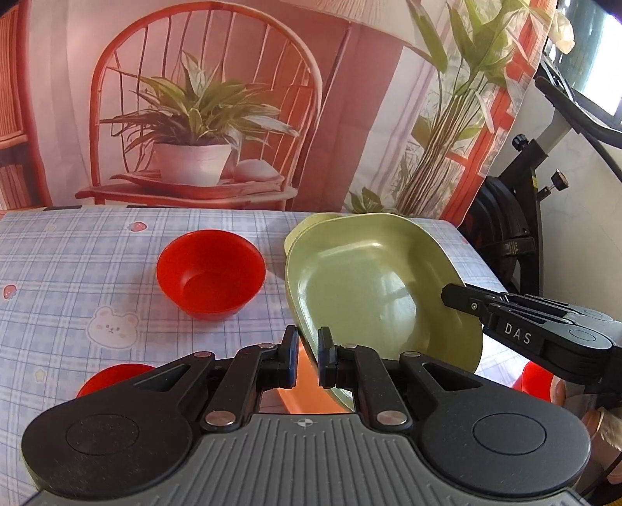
the spot at pixel (206,166) ↔ the exercise bike at (517,234) distance:
824mm
distance from camera to the red bowl at (210,273):
351mm
the large green plate at (373,288) camera range:
213mm
farther-by the exercise bike at (517,234) vs the spot at pixel (222,118):
232mm
3D dist the large green plate at (373,288) to the red bowl at (210,273):
219mm
Euclidean the spot at pixel (78,256)–the spot at pixel (411,60):
643mm
more remote of the spot at pixel (78,256) and the spot at pixel (516,83):
the spot at pixel (516,83)
point-to-point distance the spot at pixel (438,374)–the spot at pixel (516,83):
774mm
